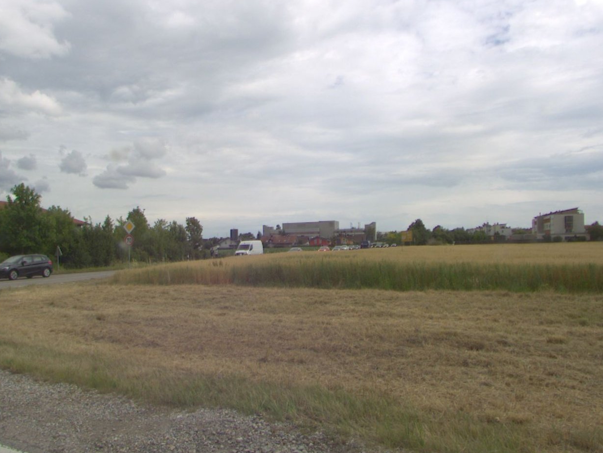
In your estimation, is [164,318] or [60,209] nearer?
[164,318]

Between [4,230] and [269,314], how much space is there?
132 feet

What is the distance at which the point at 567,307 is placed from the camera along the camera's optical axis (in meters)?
12.6

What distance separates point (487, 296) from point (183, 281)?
11.5 m

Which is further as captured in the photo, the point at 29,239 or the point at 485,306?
the point at 29,239

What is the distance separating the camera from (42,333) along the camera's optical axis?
853 centimetres

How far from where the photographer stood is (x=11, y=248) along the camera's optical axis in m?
43.7

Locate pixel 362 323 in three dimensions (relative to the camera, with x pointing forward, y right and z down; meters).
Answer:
(10.53, 1.27, 2.01)

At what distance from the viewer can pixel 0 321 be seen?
9926 millimetres

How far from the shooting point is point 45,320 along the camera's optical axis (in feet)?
33.4

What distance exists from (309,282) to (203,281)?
446 cm

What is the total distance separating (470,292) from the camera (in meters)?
16.2

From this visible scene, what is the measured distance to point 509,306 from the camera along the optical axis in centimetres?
1288

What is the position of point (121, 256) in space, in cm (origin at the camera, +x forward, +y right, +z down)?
(5443, -2128, 336)

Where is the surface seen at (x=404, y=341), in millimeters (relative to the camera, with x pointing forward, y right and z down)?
(8333, 1701, 1875)

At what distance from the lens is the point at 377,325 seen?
1023cm

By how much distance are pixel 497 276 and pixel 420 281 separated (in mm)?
2488

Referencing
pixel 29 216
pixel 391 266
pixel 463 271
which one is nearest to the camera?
pixel 463 271

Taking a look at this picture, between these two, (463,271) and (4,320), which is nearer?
(4,320)

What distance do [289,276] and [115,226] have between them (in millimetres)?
52051

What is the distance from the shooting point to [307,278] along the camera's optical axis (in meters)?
19.3

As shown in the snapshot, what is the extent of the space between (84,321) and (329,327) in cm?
528

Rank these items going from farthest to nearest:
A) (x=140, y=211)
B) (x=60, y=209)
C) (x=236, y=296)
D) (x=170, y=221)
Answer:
(x=170, y=221)
(x=140, y=211)
(x=60, y=209)
(x=236, y=296)
